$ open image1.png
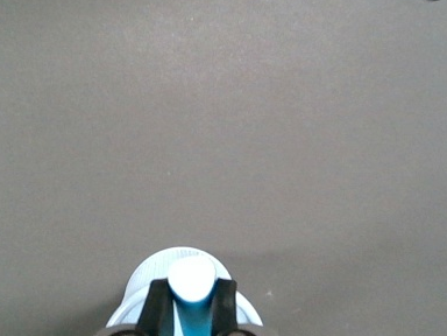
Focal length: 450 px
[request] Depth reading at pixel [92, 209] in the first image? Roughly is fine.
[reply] 13 in
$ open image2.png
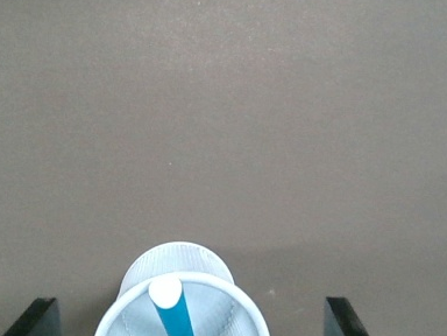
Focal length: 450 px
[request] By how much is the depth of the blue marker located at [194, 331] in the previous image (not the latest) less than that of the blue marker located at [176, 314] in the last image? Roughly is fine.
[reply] 2 in
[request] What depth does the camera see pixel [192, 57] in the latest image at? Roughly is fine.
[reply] 12 in
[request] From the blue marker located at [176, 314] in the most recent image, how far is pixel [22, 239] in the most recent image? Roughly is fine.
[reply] 5 in
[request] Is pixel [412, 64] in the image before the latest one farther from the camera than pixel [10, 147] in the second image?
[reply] yes
